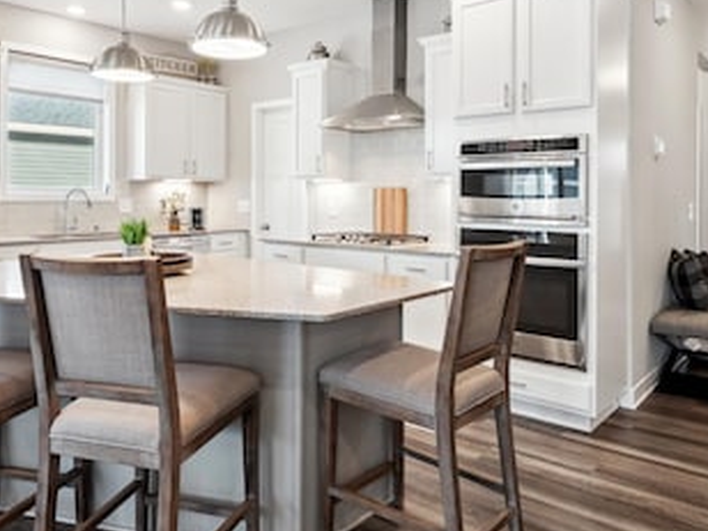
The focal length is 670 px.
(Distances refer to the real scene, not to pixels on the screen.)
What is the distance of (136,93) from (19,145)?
1073 mm

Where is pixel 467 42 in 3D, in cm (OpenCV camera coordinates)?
(66, -130, 379)

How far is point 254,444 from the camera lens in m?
2.17

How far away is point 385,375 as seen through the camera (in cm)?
215

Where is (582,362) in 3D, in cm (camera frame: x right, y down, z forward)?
(118, 49, 360)

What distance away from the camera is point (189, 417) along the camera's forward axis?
6.01ft

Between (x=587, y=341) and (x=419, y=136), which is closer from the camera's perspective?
(x=587, y=341)

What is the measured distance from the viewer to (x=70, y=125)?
5.54m

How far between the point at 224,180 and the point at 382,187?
1.89 m

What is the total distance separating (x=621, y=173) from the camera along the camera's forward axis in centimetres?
377

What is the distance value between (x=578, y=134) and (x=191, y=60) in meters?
4.15

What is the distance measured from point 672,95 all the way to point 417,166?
1869 millimetres

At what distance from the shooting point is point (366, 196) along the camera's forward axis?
560 cm

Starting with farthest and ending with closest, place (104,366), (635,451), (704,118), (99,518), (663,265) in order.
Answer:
(704,118) → (663,265) → (635,451) → (99,518) → (104,366)

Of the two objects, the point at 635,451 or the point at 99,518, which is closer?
the point at 99,518

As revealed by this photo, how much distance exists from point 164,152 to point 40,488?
4.42m

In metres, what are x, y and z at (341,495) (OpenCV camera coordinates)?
(-0.05, 0.74, 2.27)

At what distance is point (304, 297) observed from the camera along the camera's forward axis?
2.20 metres

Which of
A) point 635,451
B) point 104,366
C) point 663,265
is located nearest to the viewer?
point 104,366

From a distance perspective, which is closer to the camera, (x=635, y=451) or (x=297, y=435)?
(x=297, y=435)

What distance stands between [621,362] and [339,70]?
3.03m

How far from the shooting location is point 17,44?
4.95m

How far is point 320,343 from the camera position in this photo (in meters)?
2.29
